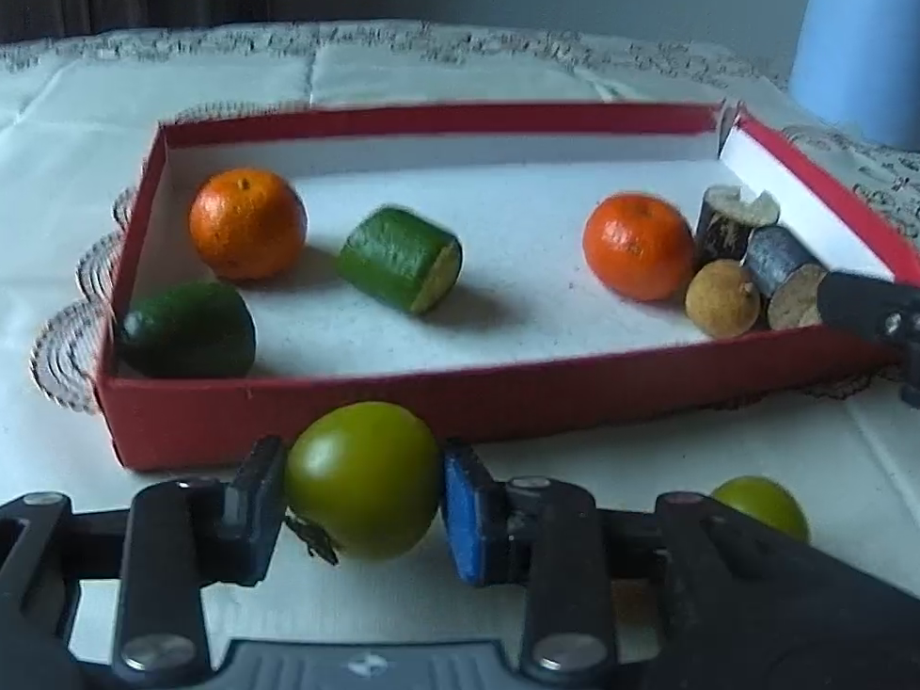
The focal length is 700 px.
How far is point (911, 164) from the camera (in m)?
0.423
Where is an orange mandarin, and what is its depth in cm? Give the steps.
Pixel: (247, 223)
Edge pixels: (238, 167), (255, 282)
Apparent span = sqrt((255 - 238)**2 + (282 - 167)**2) = 116 px
Real span ~ 4.3 cm
Distance from the camera = focal length * real span / apparent span = 700 * 4.3 / 116 = 25.9 cm
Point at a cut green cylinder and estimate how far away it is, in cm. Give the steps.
Pixel: (403, 261)
Edge pixels: (352, 231), (451, 288)
Apparent span = sqrt((451 - 352)**2 + (288 - 231)**2) = 114 px
Real span ~ 3.9 cm
Distance from the camera = focal length * real span / apparent span = 700 * 3.9 / 114 = 23.9 cm
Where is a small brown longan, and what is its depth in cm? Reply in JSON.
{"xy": [722, 298], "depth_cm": 22.5}
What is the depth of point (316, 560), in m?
0.163
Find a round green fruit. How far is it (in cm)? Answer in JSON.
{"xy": [363, 480], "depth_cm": 12.5}
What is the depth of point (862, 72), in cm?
44.1
